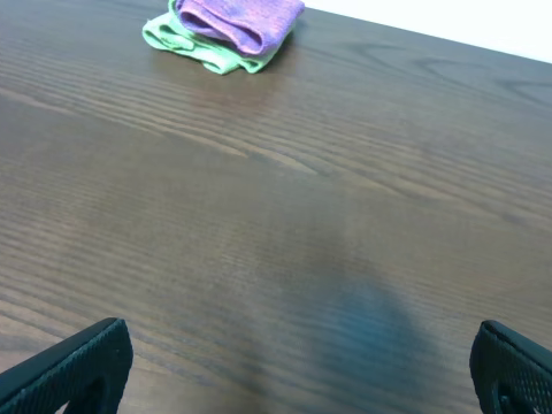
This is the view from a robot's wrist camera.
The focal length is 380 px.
### To center the gripper's aim on the purple cloth at (251, 23), which vertical direction in the camera picture?
up

### Which way should I jog the tool to line it up with the green cloth at (166, 35), left or right?
left

### is the gripper right of the purple cloth at (251, 23)
Return a boolean.
true

### find the forward offset of the green cloth at (166, 35) from the fingertips along the tool axis
(Unit: mm) No need to be exact.
364 millimetres

### how much further does the gripper need to advance to be level with the purple cloth at (251, 23)
(Unit: mm) No need to be exact.
344 millimetres

### Tell me the up/down offset of the green cloth at (166, 35) relative to the end effector's line of sight in the wrist image. (Unit: mm) No need to be exact.
63 millimetres up

